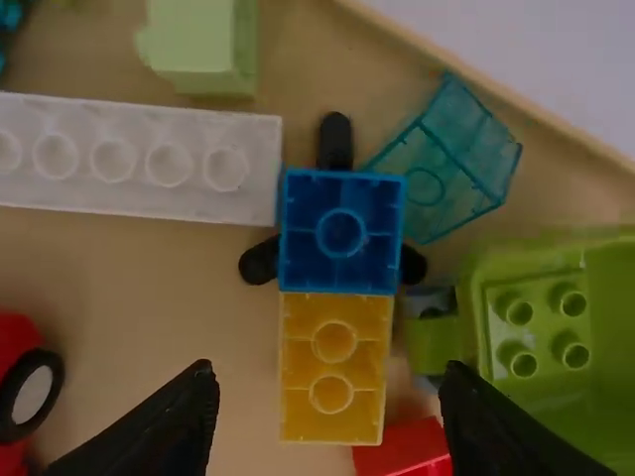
Let me know the depth of the blue block at pixel (377,232). Answer in a sentence.
The camera is 10.3 cm from the blue block at pixel (377,232).
I'm wondering how far the wooden tray at pixel (476,74) is from the blue block at pixel (377,232). Tell me briefly.
Estimated: 6.0 cm.
Camera distance of the spot at pixel (420,282)? Tell me briefly.
Depth: 13.2 cm.
Please give distance of the spot at pixel (174,358) from the spot at pixel (420,282). Tell me briefly.
approx 8.9 cm
How far off is the spot at pixel (344,185) from whoever took this picture? Tell me briefly.
10.2 cm from the camera.
Camera-to-yellow block at pixel (298,367) range? Tell me briefly.
Approximately 11.5 cm.
From where this photo was taken, how far away is the wooden tray at pixel (476,74)? Tell me briefly.
11.8 cm.
